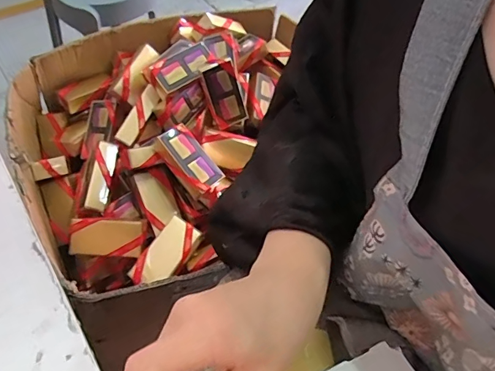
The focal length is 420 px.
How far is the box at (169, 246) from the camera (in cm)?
64.6
